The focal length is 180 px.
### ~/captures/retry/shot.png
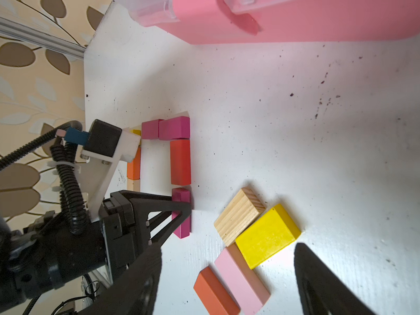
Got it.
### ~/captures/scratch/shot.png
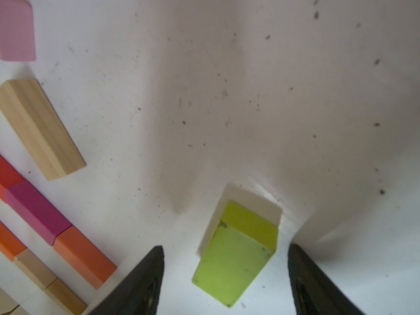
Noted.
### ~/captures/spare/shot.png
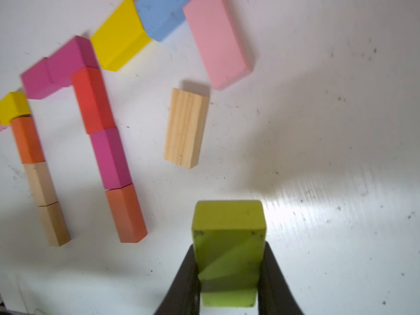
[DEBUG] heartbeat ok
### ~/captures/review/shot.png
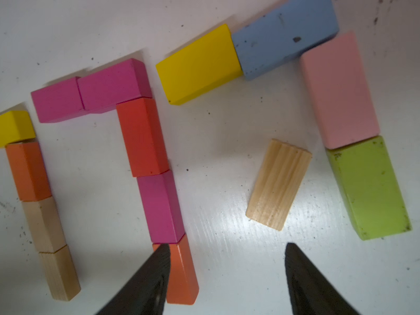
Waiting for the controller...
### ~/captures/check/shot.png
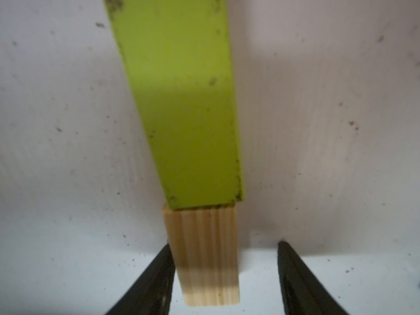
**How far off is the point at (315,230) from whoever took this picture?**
92 mm.

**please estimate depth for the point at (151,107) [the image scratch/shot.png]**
97 mm.

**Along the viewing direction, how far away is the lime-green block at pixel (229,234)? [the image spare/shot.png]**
71 mm.

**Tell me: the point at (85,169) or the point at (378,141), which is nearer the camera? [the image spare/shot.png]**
The point at (378,141).

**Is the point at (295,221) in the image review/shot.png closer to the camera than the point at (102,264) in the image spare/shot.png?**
Yes.

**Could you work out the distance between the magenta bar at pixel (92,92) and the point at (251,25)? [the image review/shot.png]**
142 mm.

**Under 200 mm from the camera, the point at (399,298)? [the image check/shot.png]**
Yes.

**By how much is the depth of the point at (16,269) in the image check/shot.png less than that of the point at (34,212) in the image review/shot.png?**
105 mm.

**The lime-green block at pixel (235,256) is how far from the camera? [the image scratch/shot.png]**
92 mm.

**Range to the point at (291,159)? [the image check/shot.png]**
76 mm.

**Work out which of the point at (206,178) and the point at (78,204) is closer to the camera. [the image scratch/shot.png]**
The point at (206,178).

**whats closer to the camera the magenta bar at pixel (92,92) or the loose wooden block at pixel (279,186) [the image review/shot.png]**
The loose wooden block.

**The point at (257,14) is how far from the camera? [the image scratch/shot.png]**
64 mm.

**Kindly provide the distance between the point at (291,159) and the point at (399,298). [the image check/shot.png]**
133 mm.

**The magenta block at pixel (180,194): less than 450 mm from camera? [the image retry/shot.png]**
Yes.

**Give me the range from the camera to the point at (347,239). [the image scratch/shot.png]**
83 mm.

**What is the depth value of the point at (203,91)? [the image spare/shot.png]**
151 mm.

